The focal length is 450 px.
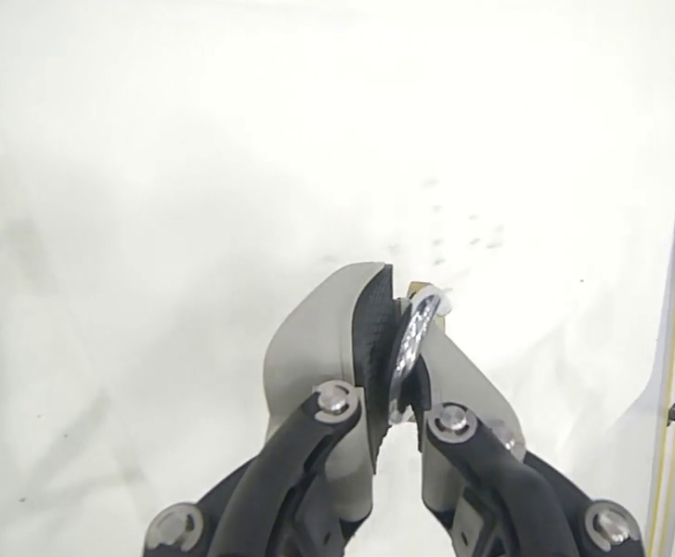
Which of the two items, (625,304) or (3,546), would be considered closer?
(3,546)

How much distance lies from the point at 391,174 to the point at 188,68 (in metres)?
0.091

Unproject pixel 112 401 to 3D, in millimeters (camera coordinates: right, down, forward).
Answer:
(-73, 40, 152)

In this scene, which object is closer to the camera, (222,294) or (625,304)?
(222,294)

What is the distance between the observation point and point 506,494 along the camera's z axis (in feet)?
0.226

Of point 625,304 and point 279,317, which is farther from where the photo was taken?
point 625,304

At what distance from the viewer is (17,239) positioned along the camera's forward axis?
13.2cm

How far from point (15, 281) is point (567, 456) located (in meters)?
0.451

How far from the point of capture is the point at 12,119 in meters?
0.127

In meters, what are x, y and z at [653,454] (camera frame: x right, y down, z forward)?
(2.434, 1.360, 3.012)

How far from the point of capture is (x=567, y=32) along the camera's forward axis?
0.272 m

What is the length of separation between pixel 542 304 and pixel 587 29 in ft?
0.624

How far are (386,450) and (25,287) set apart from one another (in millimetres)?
177

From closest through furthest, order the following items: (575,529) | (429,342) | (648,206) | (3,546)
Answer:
1. (575,529)
2. (429,342)
3. (3,546)
4. (648,206)

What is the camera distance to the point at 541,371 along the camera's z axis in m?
0.330

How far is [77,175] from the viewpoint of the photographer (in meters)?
0.137

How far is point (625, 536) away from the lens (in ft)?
0.208

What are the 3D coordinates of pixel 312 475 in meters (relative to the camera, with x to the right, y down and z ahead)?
(-0.005, 0.035, 0.078)

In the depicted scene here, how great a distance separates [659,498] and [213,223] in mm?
4436

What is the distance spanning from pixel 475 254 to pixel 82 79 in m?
0.194

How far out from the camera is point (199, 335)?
16.5 centimetres

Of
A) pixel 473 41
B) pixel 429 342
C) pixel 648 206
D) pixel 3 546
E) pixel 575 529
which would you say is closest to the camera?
pixel 575 529

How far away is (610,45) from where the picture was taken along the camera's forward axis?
31.0cm
